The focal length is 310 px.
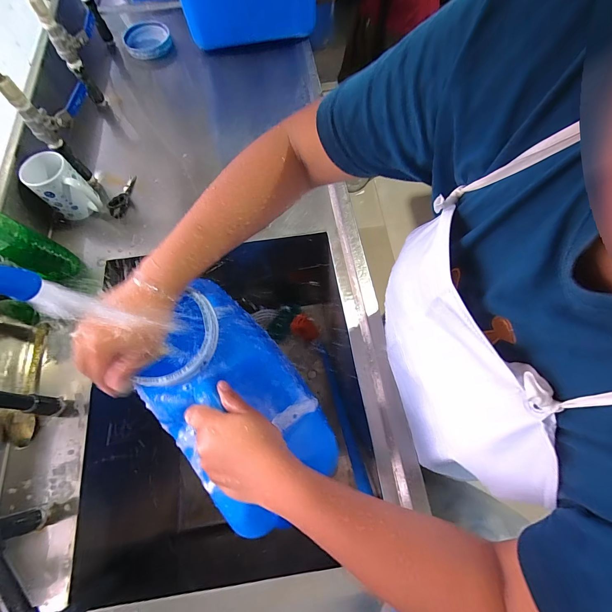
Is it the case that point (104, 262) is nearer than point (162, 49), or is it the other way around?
point (104, 262)

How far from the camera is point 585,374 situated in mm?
170

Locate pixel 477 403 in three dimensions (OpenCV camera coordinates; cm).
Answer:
(13.3, 7.6, 24.2)

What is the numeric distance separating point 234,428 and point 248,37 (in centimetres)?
120.6

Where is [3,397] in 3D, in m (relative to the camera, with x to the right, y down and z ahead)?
(-0.387, 0.117, 0.398)

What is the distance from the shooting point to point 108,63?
858 mm

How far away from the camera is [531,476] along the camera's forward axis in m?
0.216

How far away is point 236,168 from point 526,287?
278 mm

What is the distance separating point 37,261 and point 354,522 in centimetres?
60.7

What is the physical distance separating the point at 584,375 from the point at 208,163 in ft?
2.365

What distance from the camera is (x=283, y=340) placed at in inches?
34.81

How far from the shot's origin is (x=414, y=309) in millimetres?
290

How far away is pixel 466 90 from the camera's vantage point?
18.8 cm

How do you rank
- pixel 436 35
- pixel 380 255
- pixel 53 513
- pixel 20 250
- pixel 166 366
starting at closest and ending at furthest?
pixel 436 35, pixel 166 366, pixel 53 513, pixel 20 250, pixel 380 255

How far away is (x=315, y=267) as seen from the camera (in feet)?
2.775

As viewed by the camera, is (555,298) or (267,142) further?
(267,142)

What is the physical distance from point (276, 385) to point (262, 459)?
0.126m

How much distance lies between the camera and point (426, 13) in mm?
1031

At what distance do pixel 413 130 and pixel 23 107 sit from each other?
631mm

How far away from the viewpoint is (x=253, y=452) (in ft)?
0.960

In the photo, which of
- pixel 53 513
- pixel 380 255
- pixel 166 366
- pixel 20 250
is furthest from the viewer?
pixel 380 255

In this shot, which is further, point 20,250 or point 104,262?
point 104,262

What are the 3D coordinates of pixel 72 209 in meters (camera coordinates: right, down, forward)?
(-0.450, -0.186, 0.599)
